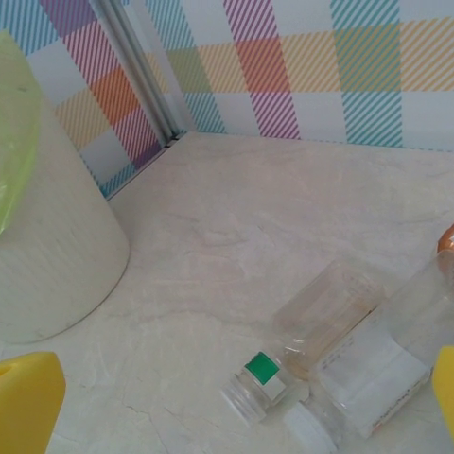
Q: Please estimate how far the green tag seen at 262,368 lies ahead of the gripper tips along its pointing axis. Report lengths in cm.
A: 15.4cm.
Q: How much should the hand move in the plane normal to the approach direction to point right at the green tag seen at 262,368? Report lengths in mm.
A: Right 16mm; down 165mm.
